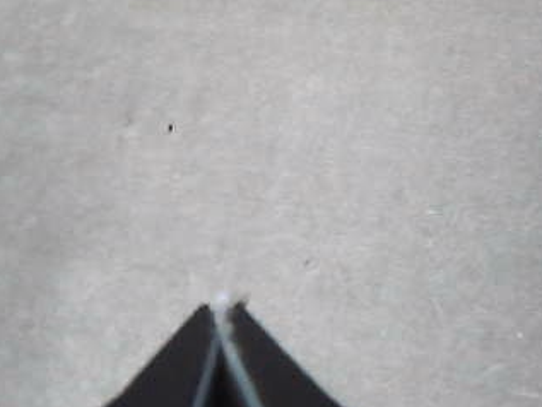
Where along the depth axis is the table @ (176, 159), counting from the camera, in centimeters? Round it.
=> 40 cm.
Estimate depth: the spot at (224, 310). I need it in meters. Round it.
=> 0.36 m.
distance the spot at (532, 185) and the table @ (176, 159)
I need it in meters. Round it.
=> 0.17 m.
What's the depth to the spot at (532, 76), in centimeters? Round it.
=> 37 cm.
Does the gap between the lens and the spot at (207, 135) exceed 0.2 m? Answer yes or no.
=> Yes.
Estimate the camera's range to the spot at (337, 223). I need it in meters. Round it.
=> 0.37 m.
